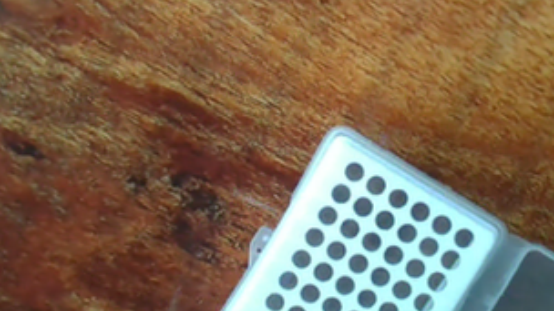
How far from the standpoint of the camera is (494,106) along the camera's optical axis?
1.251 feet

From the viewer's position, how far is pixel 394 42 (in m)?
0.385

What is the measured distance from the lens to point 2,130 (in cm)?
40.5

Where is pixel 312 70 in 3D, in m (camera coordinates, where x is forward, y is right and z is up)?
(0.390, 0.017, 0.041)

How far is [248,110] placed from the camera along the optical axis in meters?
0.393

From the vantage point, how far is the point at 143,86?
398mm

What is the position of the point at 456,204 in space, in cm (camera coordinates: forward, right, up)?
(33.2, 7.3, -2.0)

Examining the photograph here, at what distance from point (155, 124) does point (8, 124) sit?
7.0cm

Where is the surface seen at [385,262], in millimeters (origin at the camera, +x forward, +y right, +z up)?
(333, 44, -44)

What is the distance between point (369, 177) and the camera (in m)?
0.332

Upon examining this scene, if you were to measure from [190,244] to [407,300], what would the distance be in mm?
116

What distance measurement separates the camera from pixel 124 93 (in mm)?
399

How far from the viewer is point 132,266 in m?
0.401

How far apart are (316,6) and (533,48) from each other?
104 millimetres

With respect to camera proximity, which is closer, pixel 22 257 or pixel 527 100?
pixel 527 100

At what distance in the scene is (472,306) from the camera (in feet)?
1.104

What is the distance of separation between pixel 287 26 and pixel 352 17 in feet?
0.102

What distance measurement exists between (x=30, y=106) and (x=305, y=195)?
0.150 m

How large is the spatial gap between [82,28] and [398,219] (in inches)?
7.02
